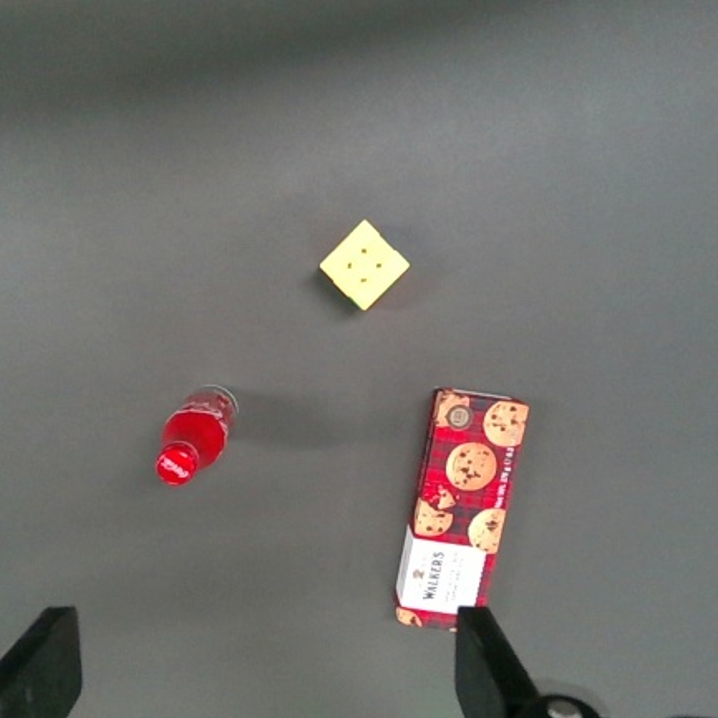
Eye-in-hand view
> Moving the bottle horizontally to reach the red cookie box at <476, 431>: right or left?
right
> Is the red cookie box at <476, 431> less than 200 mm wide? (Y/N)
Y.
